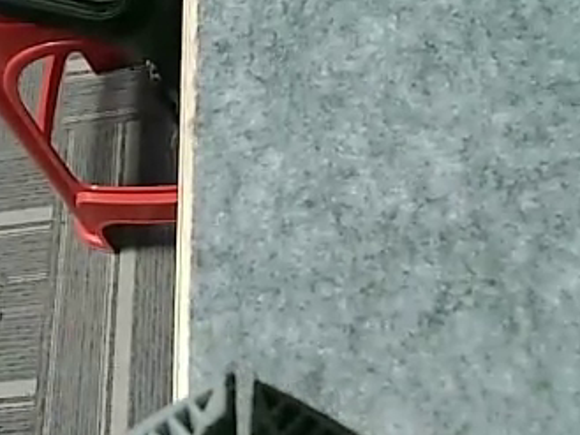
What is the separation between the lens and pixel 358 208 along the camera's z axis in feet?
0.60

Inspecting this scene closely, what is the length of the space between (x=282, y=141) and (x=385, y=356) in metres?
0.06

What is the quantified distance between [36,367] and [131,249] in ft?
0.77

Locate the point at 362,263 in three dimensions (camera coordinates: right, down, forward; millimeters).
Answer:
(16, 10, 178)

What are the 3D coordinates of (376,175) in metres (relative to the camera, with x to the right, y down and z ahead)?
(0.020, -0.010, 0.187)

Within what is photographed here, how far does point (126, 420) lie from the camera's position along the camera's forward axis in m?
1.17

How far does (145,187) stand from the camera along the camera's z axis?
4.113 feet

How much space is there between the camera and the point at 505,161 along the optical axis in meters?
0.18

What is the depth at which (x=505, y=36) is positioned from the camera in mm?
194

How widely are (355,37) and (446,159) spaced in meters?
0.04

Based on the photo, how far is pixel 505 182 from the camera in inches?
7.02

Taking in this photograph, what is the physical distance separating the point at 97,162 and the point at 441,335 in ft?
4.14

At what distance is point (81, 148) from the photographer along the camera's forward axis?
4.570 feet

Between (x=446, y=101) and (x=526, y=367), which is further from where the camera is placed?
(x=446, y=101)

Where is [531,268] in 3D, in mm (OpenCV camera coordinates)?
(51, 11, 168)

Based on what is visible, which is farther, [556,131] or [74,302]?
[74,302]

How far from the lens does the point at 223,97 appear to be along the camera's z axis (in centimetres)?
20.7

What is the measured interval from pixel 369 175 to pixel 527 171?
36 mm

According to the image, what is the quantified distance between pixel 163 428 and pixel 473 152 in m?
0.10

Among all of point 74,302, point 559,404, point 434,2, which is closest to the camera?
point 559,404

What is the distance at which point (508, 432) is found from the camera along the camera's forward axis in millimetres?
156

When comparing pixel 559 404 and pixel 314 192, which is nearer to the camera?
pixel 559 404

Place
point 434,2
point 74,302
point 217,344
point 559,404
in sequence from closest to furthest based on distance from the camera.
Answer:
point 559,404, point 217,344, point 434,2, point 74,302
